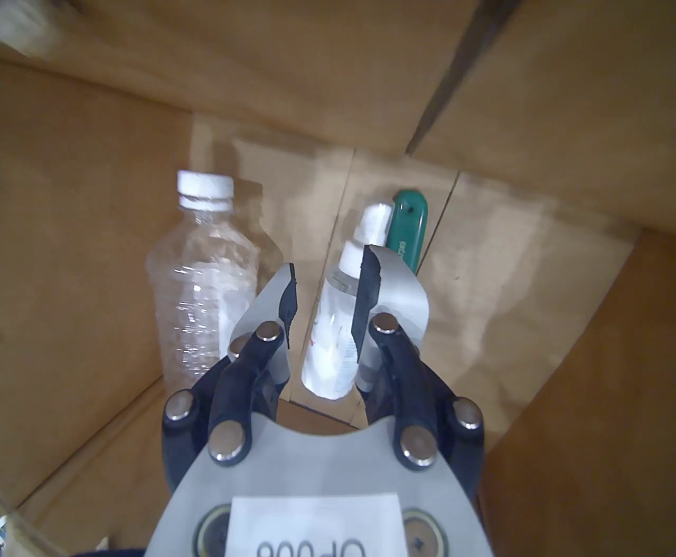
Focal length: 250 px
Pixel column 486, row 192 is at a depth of 14.0cm.
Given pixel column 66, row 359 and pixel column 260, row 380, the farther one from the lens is pixel column 66, row 359.
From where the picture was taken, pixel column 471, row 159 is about 10.3cm away.
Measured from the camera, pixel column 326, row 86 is 6.1cm away.
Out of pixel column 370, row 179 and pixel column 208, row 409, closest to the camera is pixel column 208, row 409.
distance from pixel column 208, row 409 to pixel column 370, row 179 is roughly 14.0cm
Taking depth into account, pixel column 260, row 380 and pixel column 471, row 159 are 11.7cm apart.
